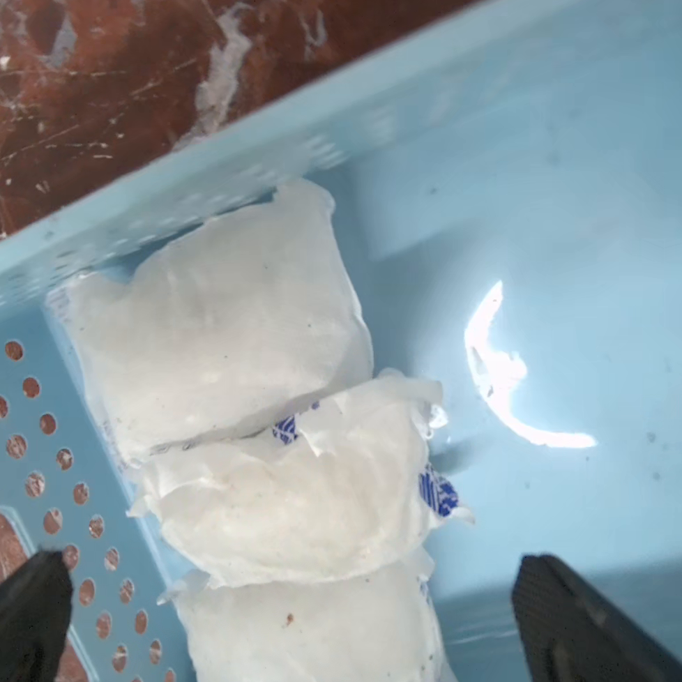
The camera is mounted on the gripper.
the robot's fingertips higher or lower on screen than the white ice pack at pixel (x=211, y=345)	lower
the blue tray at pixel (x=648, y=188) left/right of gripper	right
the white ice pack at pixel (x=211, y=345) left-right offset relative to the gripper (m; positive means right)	-0.025
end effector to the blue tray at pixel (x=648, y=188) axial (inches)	3.3
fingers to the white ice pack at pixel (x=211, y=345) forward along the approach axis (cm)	6.0
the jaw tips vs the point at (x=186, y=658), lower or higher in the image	higher
